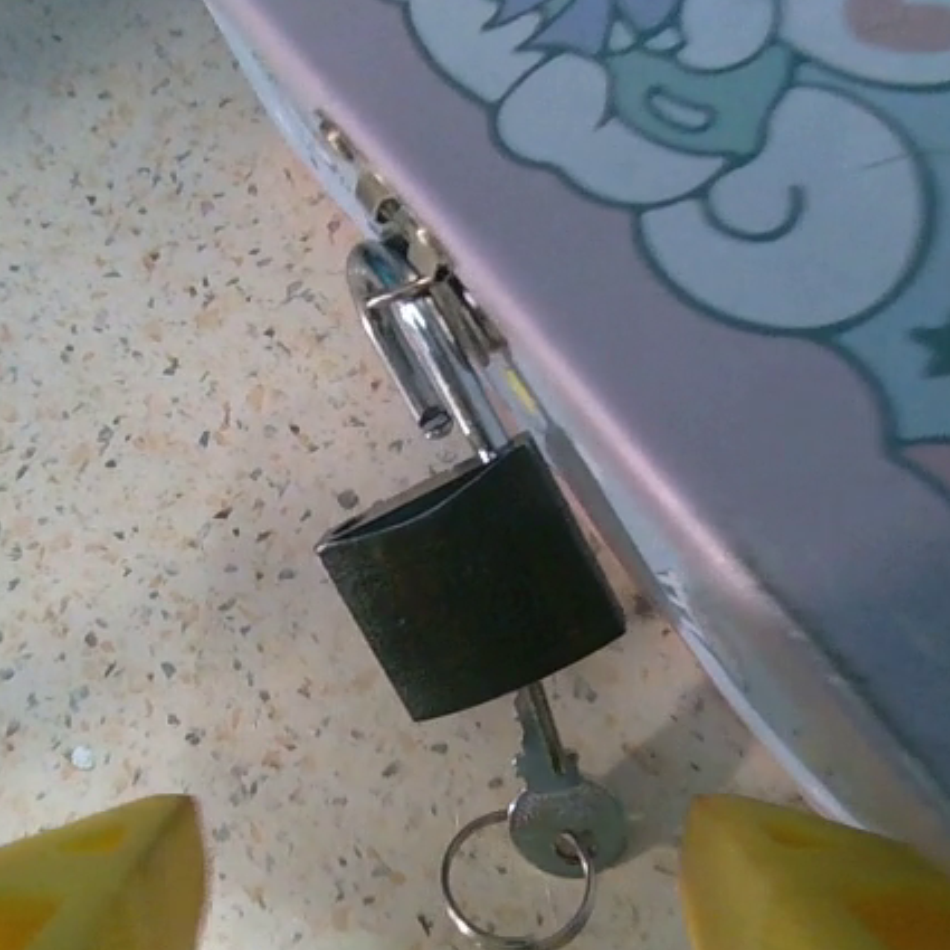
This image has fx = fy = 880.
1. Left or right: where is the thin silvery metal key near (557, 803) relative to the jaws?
Right.
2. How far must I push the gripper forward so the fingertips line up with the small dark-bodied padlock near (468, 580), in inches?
About 1.0in.
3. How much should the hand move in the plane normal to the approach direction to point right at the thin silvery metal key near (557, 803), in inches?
Right by 0.7in and down by 0.8in.
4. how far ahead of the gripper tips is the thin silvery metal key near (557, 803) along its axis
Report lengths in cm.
About 2.6cm.
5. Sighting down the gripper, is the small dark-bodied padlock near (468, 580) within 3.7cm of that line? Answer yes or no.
Yes.
